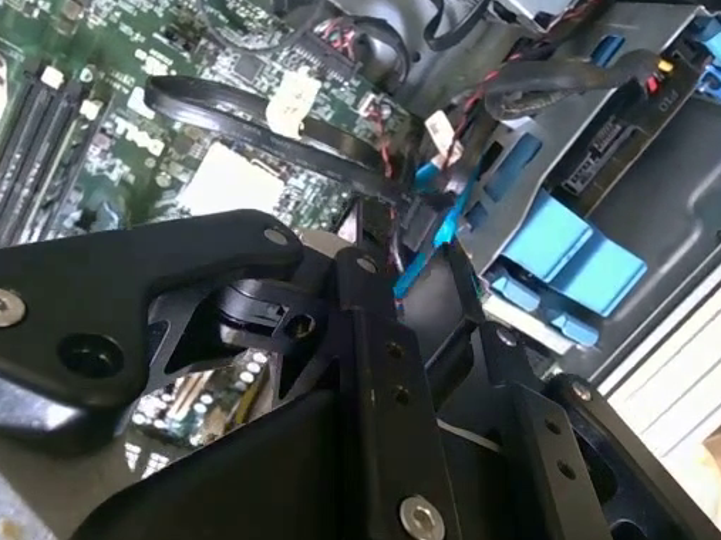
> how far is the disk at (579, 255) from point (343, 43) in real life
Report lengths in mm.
~162 mm
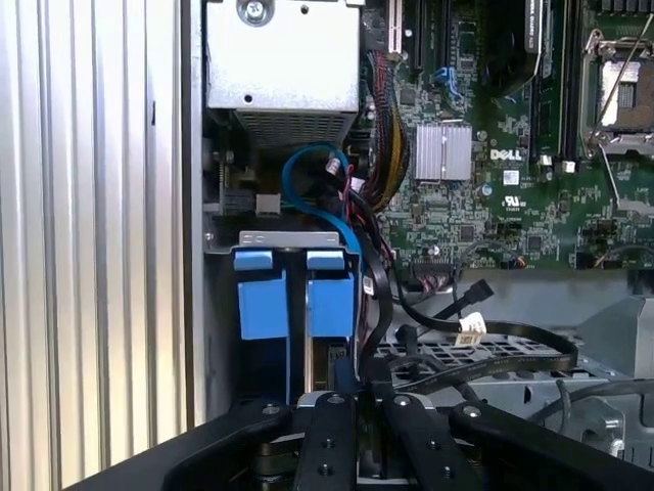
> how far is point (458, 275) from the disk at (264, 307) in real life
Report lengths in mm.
~193 mm
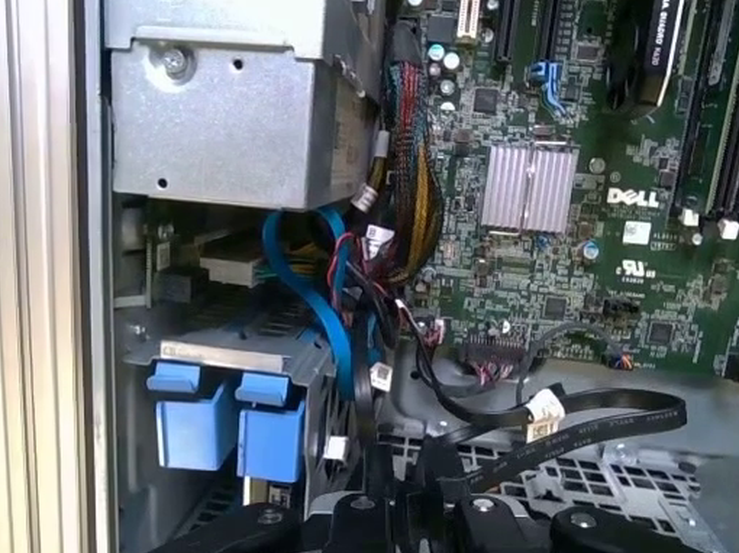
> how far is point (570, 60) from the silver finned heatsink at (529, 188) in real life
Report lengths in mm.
~66 mm
